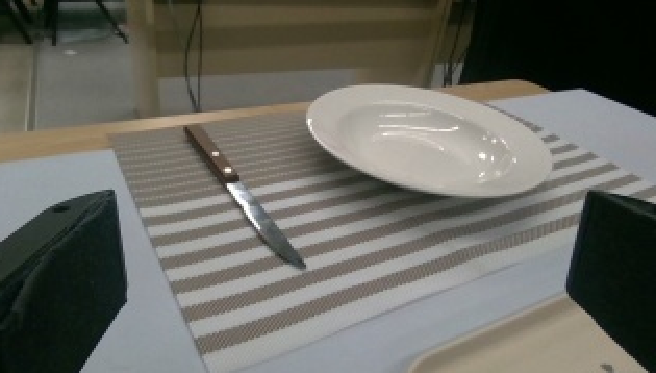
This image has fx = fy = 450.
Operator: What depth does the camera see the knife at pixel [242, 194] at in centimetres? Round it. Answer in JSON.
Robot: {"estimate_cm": 34}
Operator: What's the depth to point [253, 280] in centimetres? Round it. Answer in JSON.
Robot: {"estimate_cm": 27}
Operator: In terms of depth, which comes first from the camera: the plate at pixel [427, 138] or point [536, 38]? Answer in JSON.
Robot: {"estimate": "plate at pixel [427, 138]"}
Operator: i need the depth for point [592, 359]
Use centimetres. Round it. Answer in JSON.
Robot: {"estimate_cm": 25}
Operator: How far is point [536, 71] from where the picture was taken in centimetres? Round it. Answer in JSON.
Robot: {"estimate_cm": 135}
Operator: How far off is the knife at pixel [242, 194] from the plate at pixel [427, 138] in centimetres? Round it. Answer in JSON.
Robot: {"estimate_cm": 21}
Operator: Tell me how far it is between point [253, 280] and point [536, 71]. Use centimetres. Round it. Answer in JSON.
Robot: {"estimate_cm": 132}
